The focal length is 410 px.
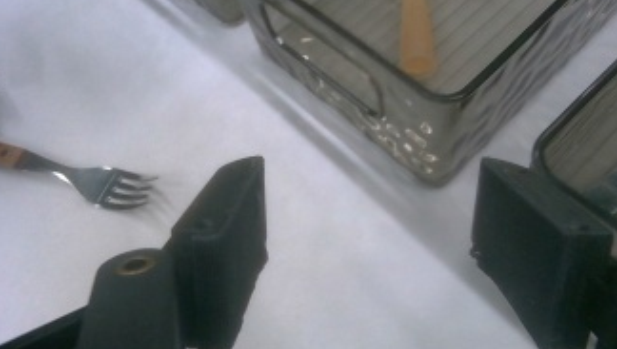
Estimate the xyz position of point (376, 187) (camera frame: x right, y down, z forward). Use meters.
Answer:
(0.035, 0.007, 0.209)

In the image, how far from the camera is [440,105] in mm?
138

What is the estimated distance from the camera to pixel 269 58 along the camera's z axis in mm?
262

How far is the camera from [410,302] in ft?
0.597

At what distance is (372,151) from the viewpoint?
0.716 feet

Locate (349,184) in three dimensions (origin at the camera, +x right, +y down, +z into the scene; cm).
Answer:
(2.1, 0.5, 21.3)

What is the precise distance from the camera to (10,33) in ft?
1.080

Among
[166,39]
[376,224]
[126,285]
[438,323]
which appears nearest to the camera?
[126,285]

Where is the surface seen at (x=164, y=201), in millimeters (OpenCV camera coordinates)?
(-79, 14, 233)

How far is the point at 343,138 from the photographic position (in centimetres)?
22.5

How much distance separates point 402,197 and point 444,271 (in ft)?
0.133

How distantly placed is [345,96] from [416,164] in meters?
0.048

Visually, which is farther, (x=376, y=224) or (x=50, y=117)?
(x=50, y=117)

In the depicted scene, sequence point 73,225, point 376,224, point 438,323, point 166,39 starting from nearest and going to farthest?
point 438,323 < point 376,224 < point 73,225 < point 166,39

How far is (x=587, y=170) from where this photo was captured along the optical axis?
18.9 centimetres

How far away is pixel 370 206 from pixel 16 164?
21.1cm

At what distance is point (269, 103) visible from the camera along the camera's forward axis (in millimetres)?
247

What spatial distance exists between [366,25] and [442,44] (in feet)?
0.162

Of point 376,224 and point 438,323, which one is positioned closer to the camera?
point 438,323

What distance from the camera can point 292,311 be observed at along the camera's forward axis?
0.192 m

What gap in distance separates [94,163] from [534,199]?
0.249 meters

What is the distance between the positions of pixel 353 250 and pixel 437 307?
0.045 m

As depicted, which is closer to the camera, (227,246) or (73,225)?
(227,246)
